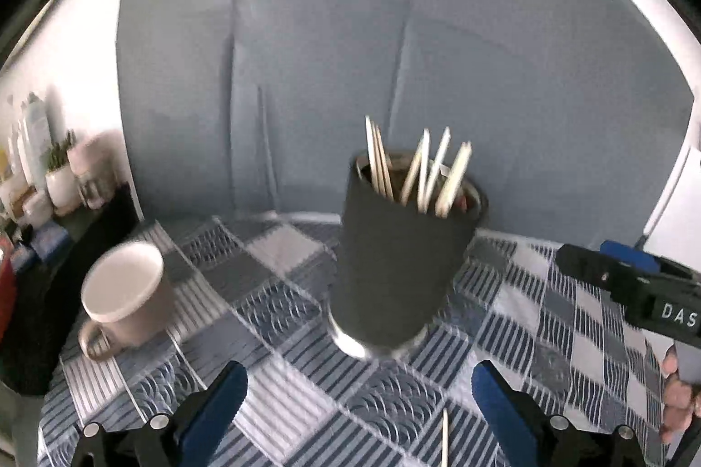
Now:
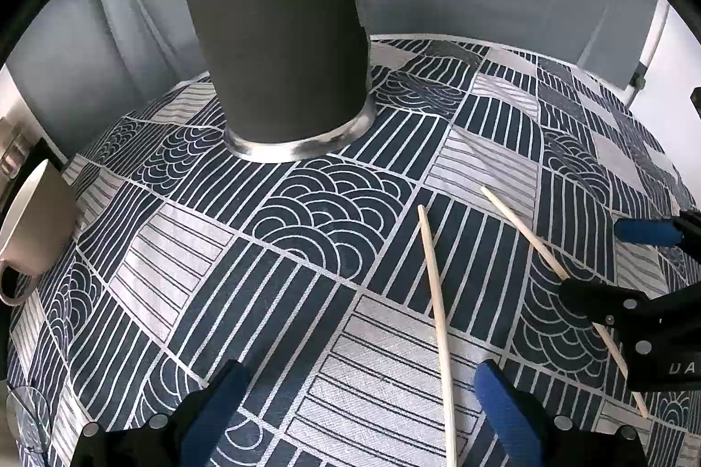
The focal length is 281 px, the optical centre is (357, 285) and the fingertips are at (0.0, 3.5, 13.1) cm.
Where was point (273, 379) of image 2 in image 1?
out of view
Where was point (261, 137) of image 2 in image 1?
[352, 333]
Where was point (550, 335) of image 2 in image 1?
out of view
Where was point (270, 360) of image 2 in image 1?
out of view
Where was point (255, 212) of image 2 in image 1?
[349, 394]
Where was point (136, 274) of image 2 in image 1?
[253, 408]
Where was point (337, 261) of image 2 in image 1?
[396, 437]
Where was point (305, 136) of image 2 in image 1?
[383, 343]
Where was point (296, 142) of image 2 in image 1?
[377, 346]
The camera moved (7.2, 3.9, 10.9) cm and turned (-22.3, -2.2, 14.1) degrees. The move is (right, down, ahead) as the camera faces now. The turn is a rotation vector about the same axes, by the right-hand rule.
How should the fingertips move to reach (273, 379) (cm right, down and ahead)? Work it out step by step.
In image 1: out of view, so can't triangulate
Depth by eye: about 11.4 cm
Right of the camera: about -3.7 cm
Down from the camera: about 4.1 cm
From the fingertips = (right, down, depth) - fingertips = (-3.7, 4.1, 11.4) - (0.0, 3.5, 13.1) = (-3.7, 0.6, -1.7) cm
Between the fingers? maybe
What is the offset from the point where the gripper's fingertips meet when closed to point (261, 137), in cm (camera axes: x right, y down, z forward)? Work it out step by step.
In image 1: (352, 333)
Lens distortion: too large to triangulate
Depth by eye: about 15.4 cm
Right of the camera: about -6.1 cm
Down from the camera: about -9.5 cm
From the fingertips = (right, down, depth) - fingertips = (-6.1, -9.5, 15.4) - (0.0, 3.5, 13.1) = (-6.1, -13.0, 2.3) cm
Between the fingers? no
